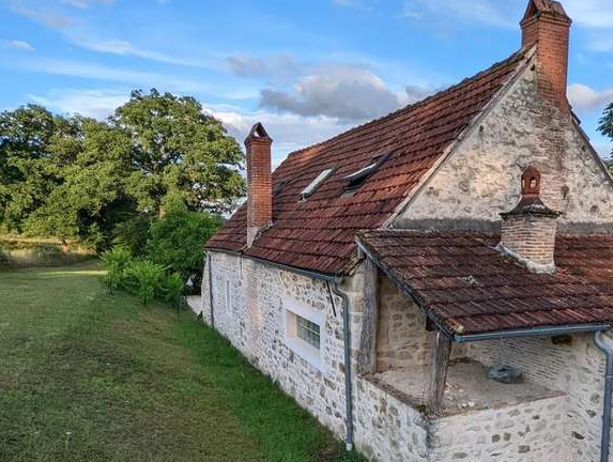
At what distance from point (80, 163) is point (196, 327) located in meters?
27.3

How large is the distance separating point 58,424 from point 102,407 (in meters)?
1.20

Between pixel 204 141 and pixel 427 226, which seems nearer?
pixel 427 226

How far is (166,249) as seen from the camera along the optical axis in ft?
88.7

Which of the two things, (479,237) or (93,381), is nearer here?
(479,237)

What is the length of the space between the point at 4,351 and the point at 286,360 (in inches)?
218

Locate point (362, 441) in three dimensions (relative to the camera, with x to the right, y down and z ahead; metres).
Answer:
(0.88, 3.34, 7.75)

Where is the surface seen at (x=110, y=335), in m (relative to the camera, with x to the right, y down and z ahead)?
(-5.05, 2.84, 14.29)

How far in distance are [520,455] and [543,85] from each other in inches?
264

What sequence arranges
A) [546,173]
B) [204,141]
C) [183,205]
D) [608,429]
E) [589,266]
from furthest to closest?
[204,141]
[183,205]
[546,173]
[589,266]
[608,429]

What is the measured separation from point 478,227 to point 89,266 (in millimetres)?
36479

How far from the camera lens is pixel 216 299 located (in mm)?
18514

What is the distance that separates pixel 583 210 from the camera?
9.56 m

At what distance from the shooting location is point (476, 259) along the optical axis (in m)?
7.42

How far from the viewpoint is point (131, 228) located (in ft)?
131

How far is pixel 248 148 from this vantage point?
46.7 feet

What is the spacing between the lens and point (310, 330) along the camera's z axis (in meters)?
10.3

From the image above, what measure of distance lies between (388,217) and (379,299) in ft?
4.35

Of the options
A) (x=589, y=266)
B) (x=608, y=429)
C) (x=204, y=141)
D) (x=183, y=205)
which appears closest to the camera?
(x=608, y=429)

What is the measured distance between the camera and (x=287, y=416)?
32.0 feet

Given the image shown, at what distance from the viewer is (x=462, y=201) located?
8647mm

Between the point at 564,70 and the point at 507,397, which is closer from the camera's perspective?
the point at 507,397

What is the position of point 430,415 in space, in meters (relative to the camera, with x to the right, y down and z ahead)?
(1.55, 2.31, 6.01)
